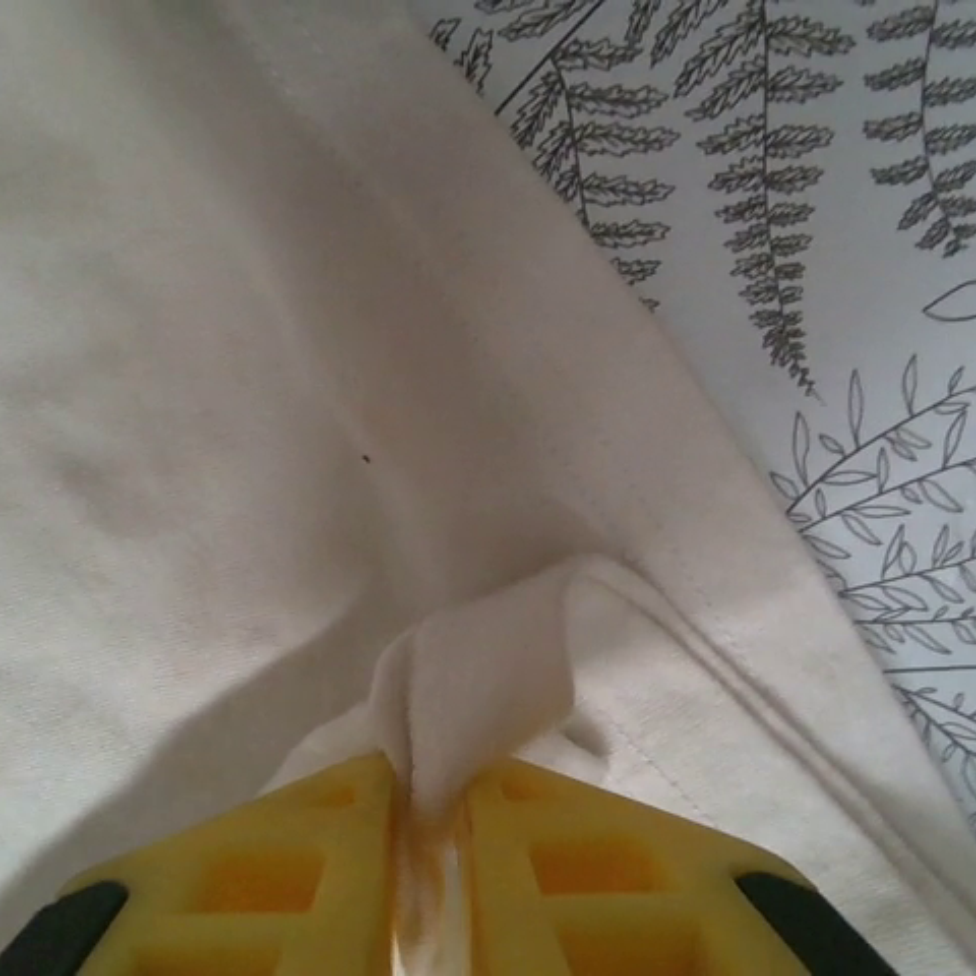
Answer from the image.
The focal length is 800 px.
What's the spacing between the jaw tips and the cream cloth seen at (474, 682) in mm? 14
